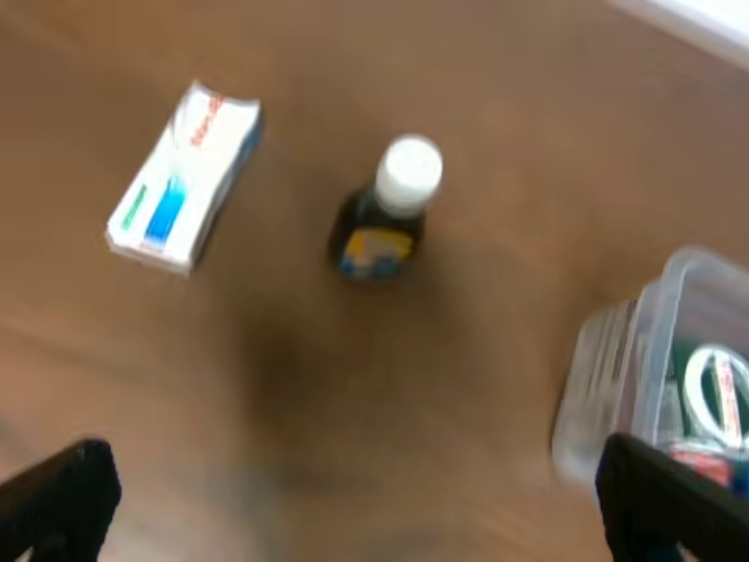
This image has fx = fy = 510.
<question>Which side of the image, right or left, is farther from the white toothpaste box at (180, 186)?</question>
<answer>Right.</answer>
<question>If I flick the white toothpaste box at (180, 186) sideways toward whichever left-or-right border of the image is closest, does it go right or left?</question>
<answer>Left.</answer>
